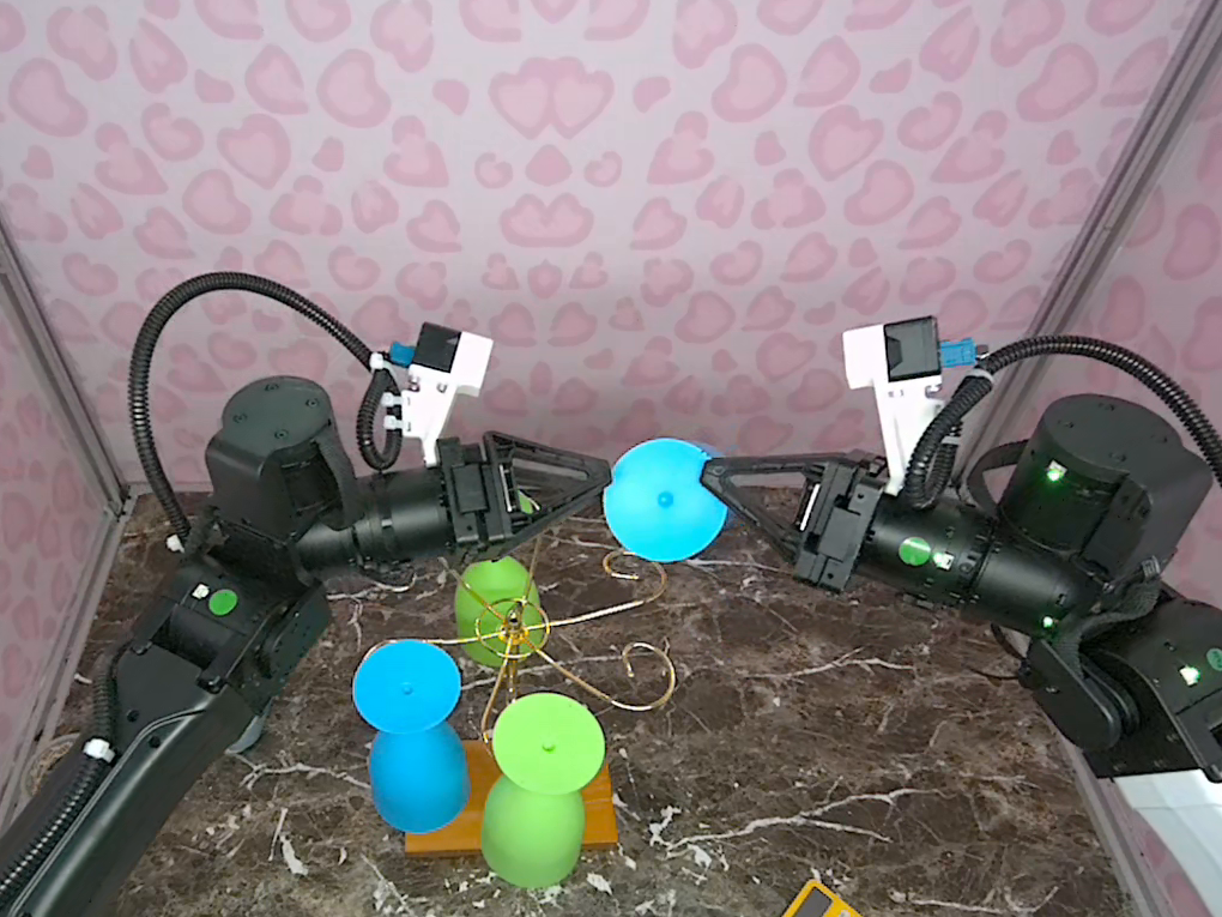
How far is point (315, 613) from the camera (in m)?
0.498
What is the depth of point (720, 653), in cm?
105.3
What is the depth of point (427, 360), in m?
0.546
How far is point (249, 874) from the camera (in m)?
0.894
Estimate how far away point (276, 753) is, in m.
0.977
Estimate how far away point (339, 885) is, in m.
0.887
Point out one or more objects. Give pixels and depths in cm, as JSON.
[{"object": "orange wooden rack base", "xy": [599, 808], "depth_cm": 91.8}]
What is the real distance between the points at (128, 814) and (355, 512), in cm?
19.8
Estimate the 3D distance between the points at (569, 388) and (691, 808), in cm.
53.0
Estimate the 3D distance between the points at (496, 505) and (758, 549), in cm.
73.3
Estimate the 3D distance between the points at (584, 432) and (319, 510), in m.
0.744
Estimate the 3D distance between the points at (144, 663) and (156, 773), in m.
0.059
